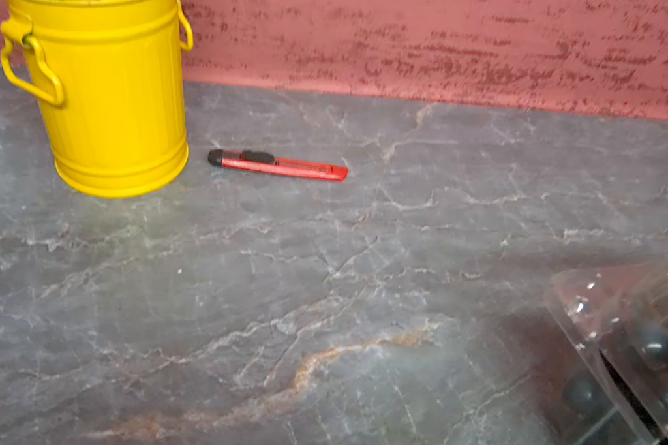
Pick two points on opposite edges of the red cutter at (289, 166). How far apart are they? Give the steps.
Real size ≈ 10.3 cm
Edges: (208, 155), (347, 174)
Size in the image = √((347 − 208)² + (174 − 155)²) = 140 px
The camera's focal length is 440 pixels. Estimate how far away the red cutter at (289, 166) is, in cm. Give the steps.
Distance = focal length × real size ÷ size in the image = 440 × 10.3 ÷ 140 = 32.4 cm
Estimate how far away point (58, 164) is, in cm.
29.3
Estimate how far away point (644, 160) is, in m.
0.381
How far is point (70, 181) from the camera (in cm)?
29.4
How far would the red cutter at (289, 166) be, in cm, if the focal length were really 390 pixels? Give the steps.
Distance = focal length × real size ÷ size in the image = 390 × 10.3 ÷ 140 = 28.7 cm
